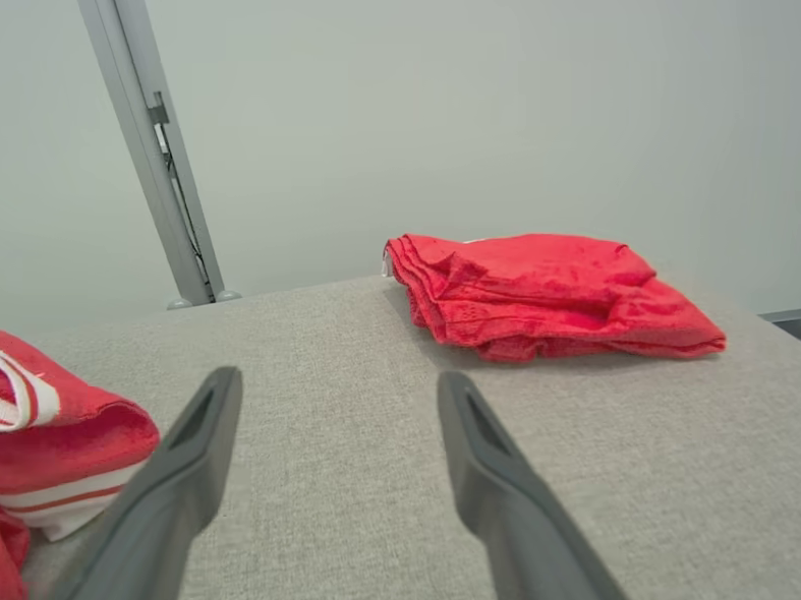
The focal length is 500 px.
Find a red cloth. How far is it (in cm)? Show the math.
Pixel: (526, 297)
Endpoints: (409, 298), (685, 298)
Span in pixels = 685 − 409 = 276 px
Actual span ≈ 14.9 cm
Distance = focal length × actual span ÷ span in pixels = 500 × 14.9 ÷ 276 = 27.0 cm
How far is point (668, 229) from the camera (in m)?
0.698
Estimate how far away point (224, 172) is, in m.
0.606
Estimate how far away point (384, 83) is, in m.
0.569
